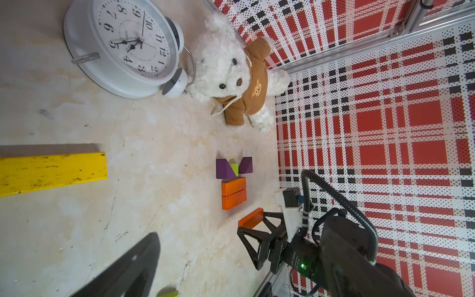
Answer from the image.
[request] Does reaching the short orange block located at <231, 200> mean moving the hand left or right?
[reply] Left
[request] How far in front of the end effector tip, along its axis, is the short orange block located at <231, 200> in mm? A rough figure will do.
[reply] About 236 mm
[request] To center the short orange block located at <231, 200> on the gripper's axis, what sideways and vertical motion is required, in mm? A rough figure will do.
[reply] Left by 18 mm, then down by 195 mm
